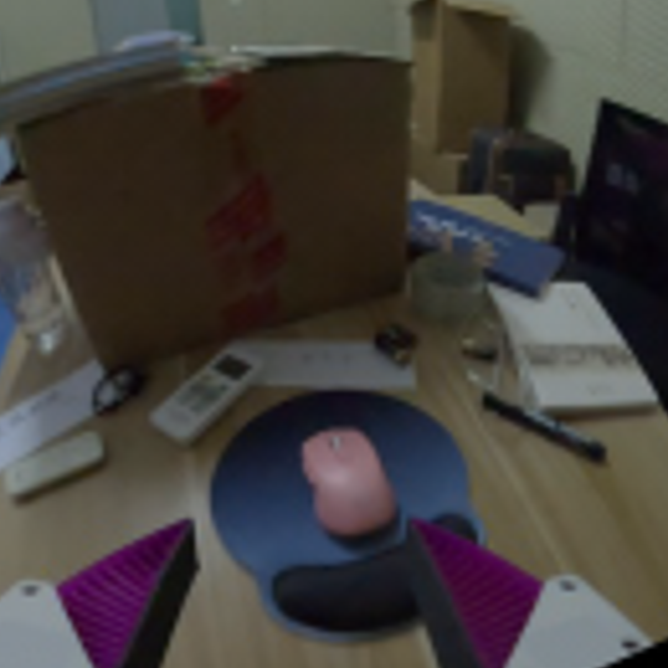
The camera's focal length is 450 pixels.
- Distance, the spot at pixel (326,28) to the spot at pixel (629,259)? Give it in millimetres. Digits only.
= 3006
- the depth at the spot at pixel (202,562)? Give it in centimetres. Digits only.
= 32.2
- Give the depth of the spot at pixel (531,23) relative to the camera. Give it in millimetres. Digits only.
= 1613
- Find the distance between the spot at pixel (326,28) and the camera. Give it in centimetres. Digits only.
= 299.3
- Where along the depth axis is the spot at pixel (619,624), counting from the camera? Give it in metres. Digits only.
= 0.069
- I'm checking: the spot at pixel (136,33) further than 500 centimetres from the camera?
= no
